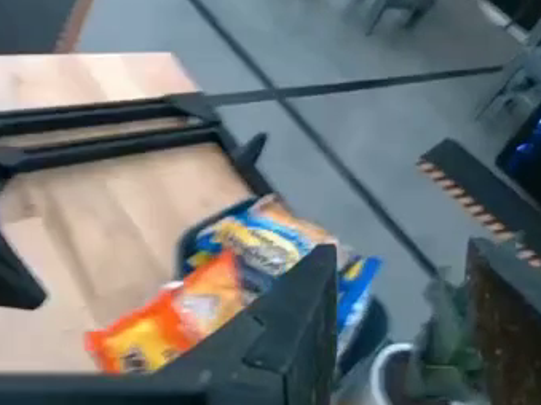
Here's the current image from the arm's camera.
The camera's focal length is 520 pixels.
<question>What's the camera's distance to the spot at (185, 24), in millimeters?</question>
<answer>Approx. 2495 mm</answer>
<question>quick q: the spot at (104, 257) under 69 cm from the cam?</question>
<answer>Yes</answer>
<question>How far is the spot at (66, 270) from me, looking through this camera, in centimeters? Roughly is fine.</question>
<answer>Approx. 52 cm</answer>
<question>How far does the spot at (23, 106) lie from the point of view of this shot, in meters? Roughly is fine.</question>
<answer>Approx. 0.64 m</answer>
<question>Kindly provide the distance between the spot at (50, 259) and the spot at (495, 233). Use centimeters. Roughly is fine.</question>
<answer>Approx. 218 cm</answer>
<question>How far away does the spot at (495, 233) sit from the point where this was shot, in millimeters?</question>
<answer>Approx. 2298 mm</answer>
